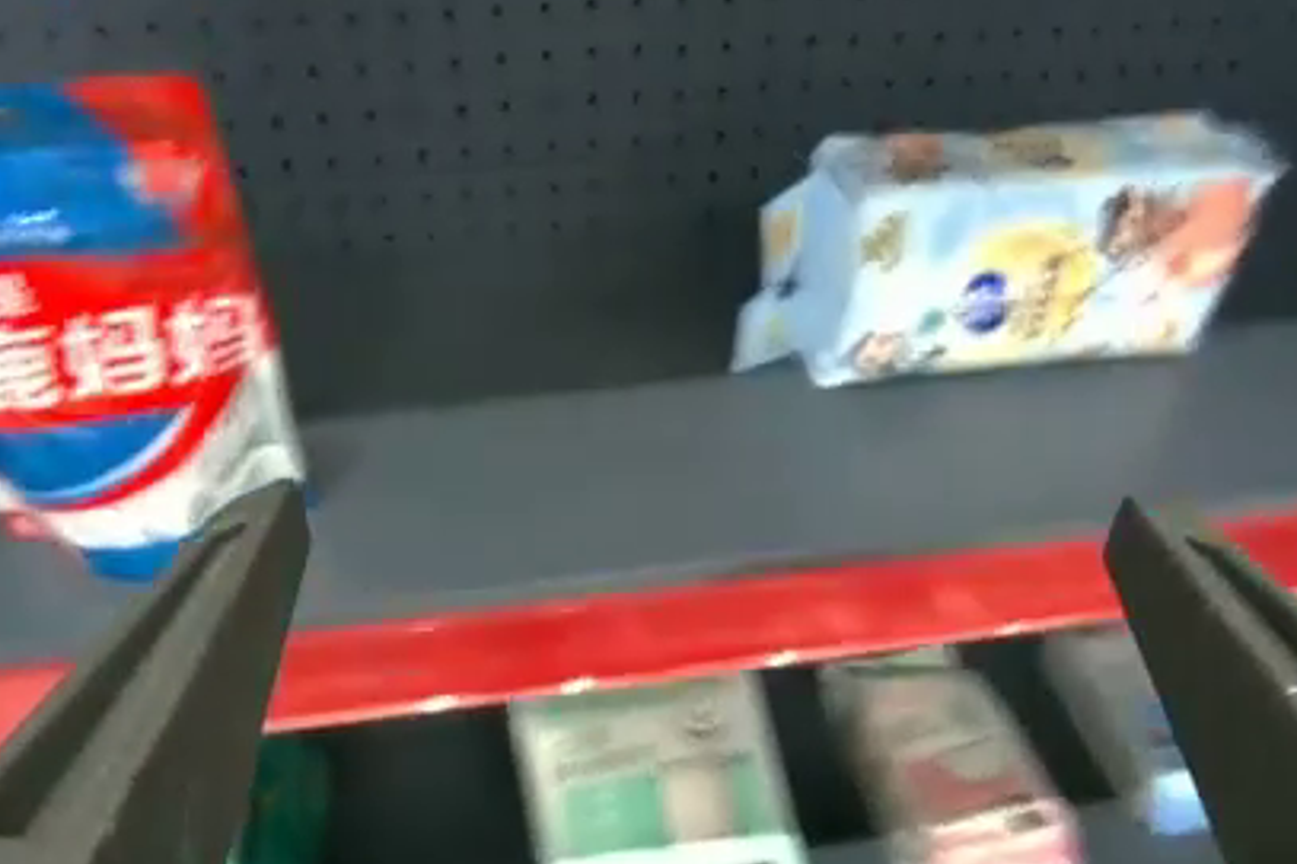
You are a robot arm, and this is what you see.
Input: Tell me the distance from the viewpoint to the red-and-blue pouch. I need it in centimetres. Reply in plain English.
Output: From where the picture was taken, the red-and-blue pouch is about 35.8 centimetres away.
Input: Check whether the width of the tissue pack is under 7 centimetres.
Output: Nope.
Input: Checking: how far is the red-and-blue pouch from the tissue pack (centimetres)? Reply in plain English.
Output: The distance from the red-and-blue pouch to the tissue pack is 40.1 centimetres.
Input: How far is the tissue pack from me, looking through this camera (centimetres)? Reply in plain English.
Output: The tissue pack has a depth from the camera of 47.9 centimetres.
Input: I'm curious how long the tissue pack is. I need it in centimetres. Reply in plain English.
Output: In the real world, the longest dimension of the tissue pack is about 23.7 centimetres.
